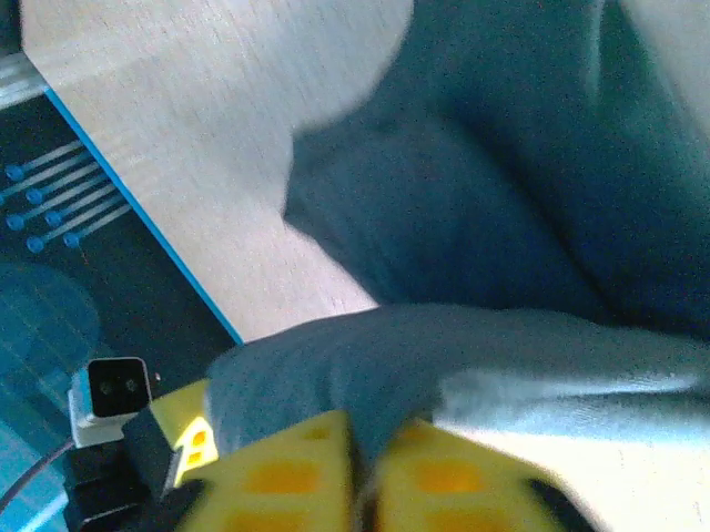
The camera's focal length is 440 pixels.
distant one of point [51, 413], point [269, 212] ... point [51, 413]
closer to viewer point [259, 461] vs point [372, 116] ... point [259, 461]
point-to-point distance point [535, 478]–point [269, 212] ... 33.6 cm
z offset point [105, 466] from point [535, 478] ... 19.6 cm
distance camera to point [83, 463] ... 25.4 cm
point [259, 461] / point [105, 466] distance ... 24.8 cm
